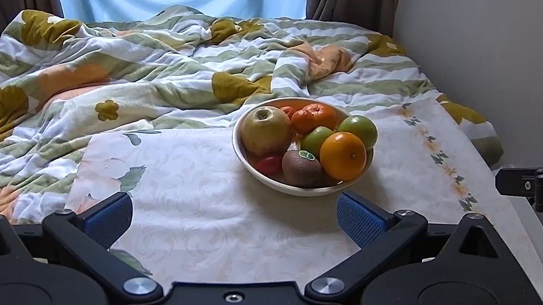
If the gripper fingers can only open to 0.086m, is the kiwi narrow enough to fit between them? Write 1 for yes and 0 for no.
1
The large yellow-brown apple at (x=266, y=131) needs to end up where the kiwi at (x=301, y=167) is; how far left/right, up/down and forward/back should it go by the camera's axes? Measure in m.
Right 0.038m, down 0.042m and back 0.046m
